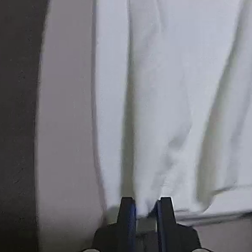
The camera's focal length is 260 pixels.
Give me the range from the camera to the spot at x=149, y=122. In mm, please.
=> approximately 152 mm
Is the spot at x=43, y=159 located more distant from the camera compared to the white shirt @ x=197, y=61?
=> no
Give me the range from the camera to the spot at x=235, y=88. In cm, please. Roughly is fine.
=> approximately 19 cm
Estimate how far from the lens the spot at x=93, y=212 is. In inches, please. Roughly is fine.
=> approximately 6 in
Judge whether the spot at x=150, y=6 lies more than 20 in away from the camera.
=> no
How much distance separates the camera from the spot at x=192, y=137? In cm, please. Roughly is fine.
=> approximately 17 cm
